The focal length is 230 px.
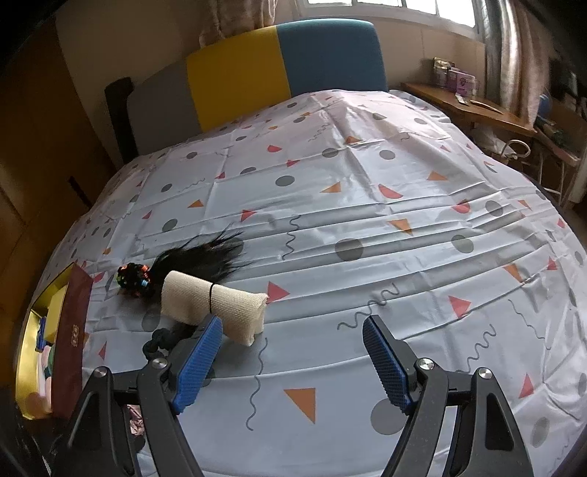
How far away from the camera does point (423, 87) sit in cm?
69.2

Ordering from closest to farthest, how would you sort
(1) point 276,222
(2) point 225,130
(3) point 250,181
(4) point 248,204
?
(1) point 276,222, (4) point 248,204, (3) point 250,181, (2) point 225,130

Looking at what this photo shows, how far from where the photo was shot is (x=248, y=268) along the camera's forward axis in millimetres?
246

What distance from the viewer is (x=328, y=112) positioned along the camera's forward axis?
428 millimetres

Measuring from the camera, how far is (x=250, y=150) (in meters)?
0.449

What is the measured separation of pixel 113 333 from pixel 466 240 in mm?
453

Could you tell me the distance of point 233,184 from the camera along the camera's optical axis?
1.204 ft

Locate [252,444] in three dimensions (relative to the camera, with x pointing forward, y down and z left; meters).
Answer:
(0.131, 0.150, 0.031)

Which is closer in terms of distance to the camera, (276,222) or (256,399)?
(256,399)

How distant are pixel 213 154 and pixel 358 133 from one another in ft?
1.123

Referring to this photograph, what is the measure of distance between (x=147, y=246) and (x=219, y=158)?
0.269 m

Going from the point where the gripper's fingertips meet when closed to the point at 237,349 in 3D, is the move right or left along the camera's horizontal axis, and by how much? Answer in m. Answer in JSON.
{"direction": "left", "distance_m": 0.051}

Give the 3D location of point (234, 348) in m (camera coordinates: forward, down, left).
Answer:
(0.192, 0.085, 0.053)

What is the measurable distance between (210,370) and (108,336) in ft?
0.553

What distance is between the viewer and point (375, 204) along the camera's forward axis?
0.891ft

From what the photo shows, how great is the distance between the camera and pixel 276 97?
678mm

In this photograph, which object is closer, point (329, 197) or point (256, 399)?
point (256, 399)

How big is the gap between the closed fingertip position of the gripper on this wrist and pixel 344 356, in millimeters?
75

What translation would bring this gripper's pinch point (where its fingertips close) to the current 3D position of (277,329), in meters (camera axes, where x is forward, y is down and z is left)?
(0.068, 0.030, 0.014)

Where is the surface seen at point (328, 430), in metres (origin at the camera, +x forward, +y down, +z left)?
(0.133, 0.133, -0.028)

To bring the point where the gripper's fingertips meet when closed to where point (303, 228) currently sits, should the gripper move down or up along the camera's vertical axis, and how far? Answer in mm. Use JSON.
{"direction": "up", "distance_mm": 69}

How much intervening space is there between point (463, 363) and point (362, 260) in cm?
14.6

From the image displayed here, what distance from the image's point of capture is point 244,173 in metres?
0.388

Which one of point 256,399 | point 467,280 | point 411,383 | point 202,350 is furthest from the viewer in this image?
point 467,280

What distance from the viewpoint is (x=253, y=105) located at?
702mm

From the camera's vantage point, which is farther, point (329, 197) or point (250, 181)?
point (250, 181)

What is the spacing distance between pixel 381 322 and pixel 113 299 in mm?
335
